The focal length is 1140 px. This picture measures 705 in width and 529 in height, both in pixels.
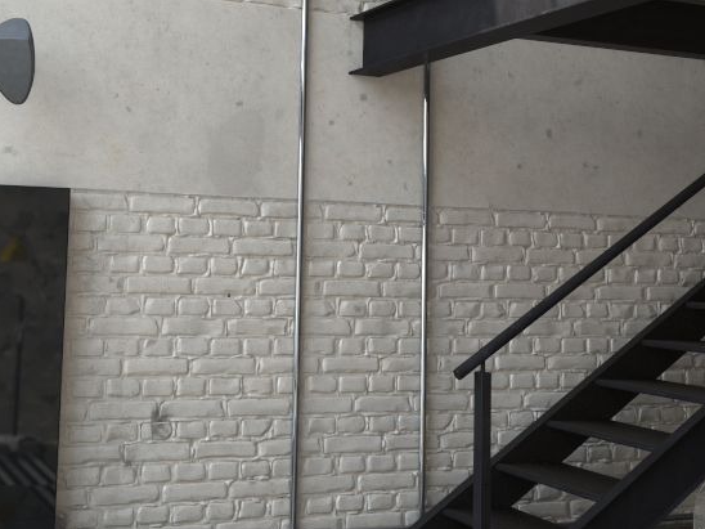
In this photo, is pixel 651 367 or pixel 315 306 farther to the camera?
pixel 651 367

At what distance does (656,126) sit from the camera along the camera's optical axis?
541cm

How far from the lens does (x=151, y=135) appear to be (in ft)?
14.2

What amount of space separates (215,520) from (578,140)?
230 centimetres

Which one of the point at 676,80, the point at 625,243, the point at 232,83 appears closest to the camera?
the point at 625,243

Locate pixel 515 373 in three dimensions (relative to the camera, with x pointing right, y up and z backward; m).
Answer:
(0.70, -0.46, -5.08)

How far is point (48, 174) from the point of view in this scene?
414 cm

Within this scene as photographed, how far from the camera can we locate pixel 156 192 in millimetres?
4329

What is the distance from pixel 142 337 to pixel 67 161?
0.72 meters

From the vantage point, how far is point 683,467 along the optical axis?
14.1ft

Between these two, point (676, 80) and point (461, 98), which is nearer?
point (461, 98)

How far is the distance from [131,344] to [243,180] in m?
0.77

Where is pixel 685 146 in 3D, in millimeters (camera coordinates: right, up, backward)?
(1565, 565, -5483)

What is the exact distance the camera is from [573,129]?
5198mm

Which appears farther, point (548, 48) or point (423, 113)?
point (548, 48)

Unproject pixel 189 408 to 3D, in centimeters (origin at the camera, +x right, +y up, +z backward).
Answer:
(-62, -55, -441)

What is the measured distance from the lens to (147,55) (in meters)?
4.30

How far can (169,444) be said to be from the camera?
4381 mm

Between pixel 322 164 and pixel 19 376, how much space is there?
1.46 m

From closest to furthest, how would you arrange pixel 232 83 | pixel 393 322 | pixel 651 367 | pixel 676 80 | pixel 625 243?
1. pixel 625 243
2. pixel 232 83
3. pixel 393 322
4. pixel 651 367
5. pixel 676 80

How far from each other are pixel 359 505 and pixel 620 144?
6.62 feet

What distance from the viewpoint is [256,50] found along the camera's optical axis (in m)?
4.51

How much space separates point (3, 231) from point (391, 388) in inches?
68.2
